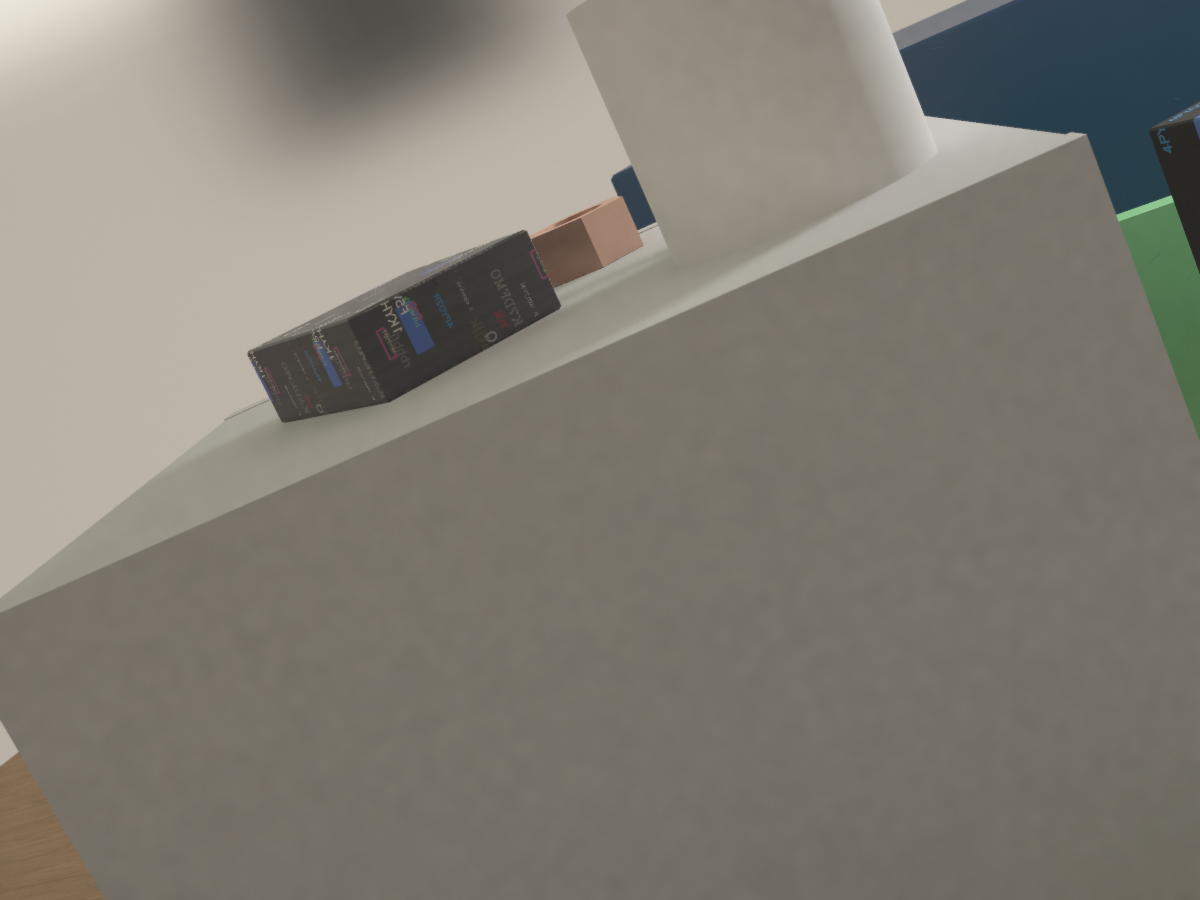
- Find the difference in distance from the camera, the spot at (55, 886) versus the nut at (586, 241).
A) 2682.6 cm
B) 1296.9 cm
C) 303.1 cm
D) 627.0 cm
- C)
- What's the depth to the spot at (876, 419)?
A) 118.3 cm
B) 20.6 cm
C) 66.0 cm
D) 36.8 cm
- D)
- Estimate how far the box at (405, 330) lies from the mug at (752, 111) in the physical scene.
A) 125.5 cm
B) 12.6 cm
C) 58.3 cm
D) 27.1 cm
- B)
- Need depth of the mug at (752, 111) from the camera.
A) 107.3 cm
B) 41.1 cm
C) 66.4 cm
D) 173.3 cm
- B)
